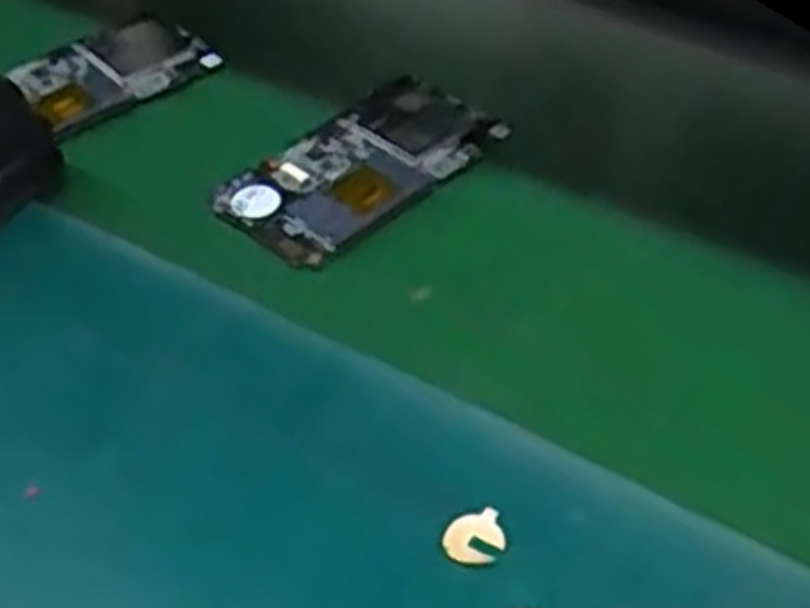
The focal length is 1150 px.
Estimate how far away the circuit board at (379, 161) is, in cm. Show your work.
Edges: (212, 210), (509, 126)
Real size ≈ 13.2 cm
Size in the image = √((509 − 212)² + (210 − 126)²) = 309 px
Distance from the camera = focal length × real size / size in the image = 1150 × 13.2 / 309 = 49.1 cm
